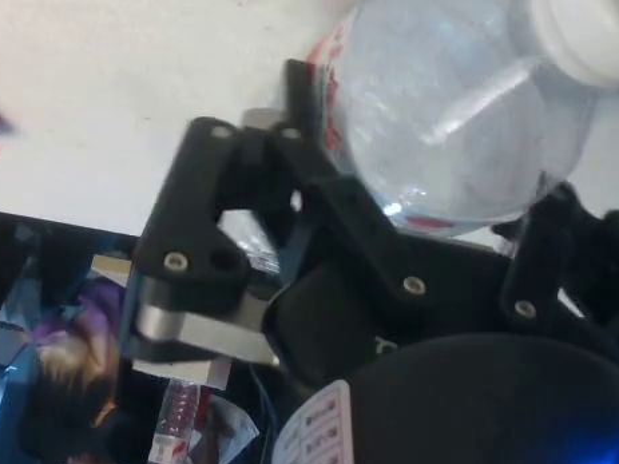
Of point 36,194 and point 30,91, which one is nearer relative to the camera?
point 30,91

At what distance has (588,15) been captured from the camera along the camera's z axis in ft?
0.491

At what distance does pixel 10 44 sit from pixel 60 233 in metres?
1.824

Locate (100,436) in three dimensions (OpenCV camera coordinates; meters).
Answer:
(-0.709, 0.696, 2.777)

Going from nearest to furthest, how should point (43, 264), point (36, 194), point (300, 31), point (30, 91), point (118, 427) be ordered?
1. point (300, 31)
2. point (30, 91)
3. point (36, 194)
4. point (43, 264)
5. point (118, 427)

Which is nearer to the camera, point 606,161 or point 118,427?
point 606,161

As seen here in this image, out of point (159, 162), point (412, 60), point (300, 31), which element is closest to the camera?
point (412, 60)

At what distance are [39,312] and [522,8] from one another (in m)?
2.133

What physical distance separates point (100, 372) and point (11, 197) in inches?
90.05

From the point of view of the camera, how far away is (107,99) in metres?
0.370

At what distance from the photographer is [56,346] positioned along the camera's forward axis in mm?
2774

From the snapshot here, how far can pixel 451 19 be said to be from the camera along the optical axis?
0.638 feet

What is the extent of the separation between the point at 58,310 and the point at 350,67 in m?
2.095

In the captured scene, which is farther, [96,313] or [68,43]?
[96,313]

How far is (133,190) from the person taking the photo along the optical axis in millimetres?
525

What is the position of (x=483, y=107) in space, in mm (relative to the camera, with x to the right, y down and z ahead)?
(41, -29, 193)

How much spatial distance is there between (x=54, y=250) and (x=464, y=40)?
2014 millimetres

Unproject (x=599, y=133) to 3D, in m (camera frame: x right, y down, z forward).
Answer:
(0.104, -0.036, 0.295)

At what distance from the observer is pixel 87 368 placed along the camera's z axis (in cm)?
280.2

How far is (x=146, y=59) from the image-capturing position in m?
0.315

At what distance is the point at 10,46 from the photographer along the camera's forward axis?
1.093ft

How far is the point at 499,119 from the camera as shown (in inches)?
7.62

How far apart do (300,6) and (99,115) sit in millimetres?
174
